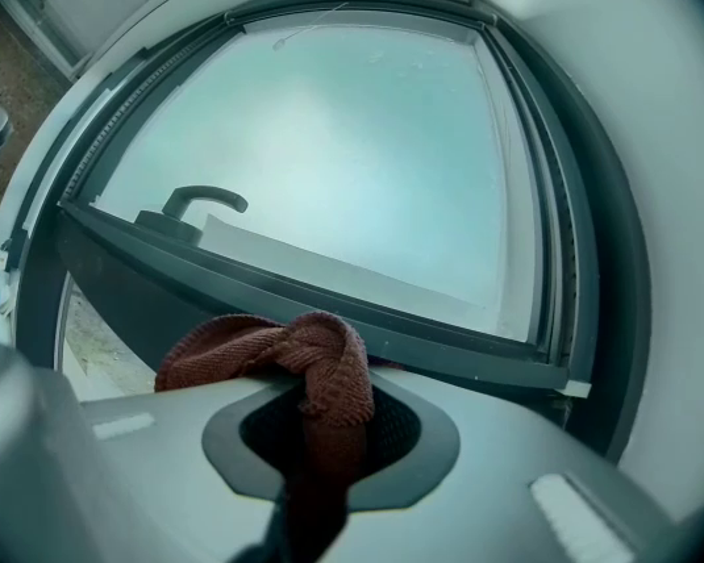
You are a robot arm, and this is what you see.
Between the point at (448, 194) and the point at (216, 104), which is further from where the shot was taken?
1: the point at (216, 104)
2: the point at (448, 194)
1
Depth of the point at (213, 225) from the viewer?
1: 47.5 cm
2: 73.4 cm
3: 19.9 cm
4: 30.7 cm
3
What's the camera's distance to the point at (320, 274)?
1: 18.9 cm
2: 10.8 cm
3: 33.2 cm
1
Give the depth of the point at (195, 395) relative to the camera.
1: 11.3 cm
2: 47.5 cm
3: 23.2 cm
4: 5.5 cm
4
